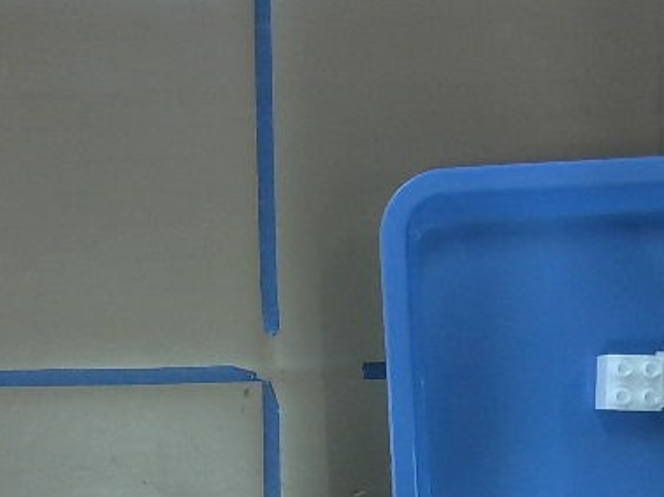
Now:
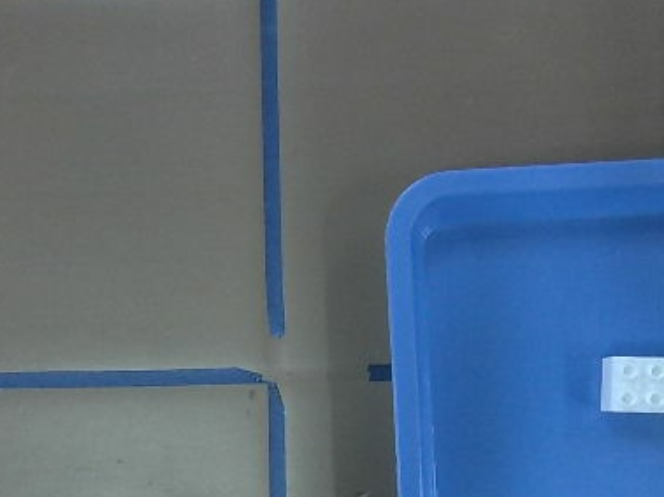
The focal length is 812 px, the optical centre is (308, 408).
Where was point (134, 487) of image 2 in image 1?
[128, 485]
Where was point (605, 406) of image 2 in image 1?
[599, 404]
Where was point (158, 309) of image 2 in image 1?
[152, 308]
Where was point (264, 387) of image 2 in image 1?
[258, 385]
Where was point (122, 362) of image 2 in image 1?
[116, 360]
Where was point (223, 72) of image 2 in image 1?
[217, 70]
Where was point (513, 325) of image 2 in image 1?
[508, 323]
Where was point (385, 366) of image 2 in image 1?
[380, 364]
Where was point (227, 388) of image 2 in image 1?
[221, 387]
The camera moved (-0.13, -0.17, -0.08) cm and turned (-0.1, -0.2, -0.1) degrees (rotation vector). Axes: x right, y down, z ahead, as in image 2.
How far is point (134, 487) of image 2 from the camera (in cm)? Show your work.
Same point in image 1: (128, 485)
Lens distortion: small
Without the rotation = (128, 485) rotated by (0.1, 0.2, 0.1) degrees = (131, 483)
Parallax in y = 483 - 487 = -4 px, too small to triangulate
Depth by eye ~ 50.0 cm
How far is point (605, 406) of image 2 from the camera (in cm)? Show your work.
Same point in image 1: (599, 404)
Lens distortion: small
Without the rotation = (599, 404) rotated by (0.1, 0.2, 0.1) degrees = (602, 403)
Parallax in x = 602 - 605 = -3 px, too small to triangulate
Depth by eye ~ 47.5 cm
